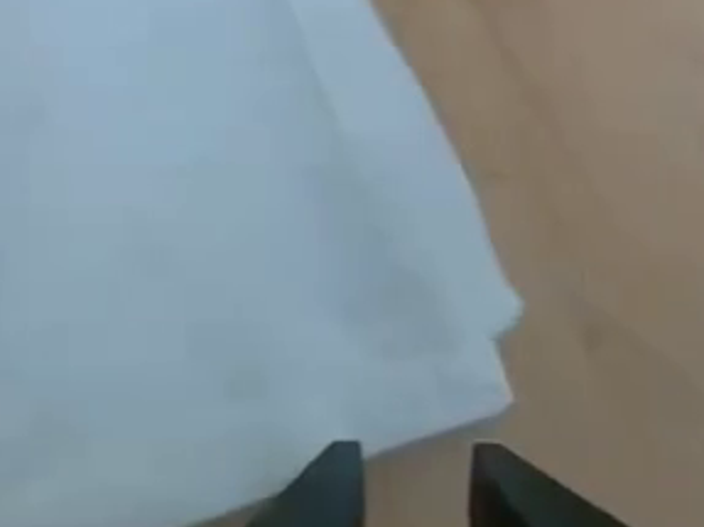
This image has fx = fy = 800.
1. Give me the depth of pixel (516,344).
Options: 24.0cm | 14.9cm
14.9cm
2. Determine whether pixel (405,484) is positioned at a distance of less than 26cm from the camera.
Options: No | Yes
Yes
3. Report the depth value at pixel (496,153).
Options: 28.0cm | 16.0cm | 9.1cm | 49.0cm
16.0cm
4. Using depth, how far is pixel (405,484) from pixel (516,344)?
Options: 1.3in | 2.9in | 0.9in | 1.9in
1.3in
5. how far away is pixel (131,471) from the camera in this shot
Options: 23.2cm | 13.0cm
13.0cm
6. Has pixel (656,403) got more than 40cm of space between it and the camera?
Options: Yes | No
No
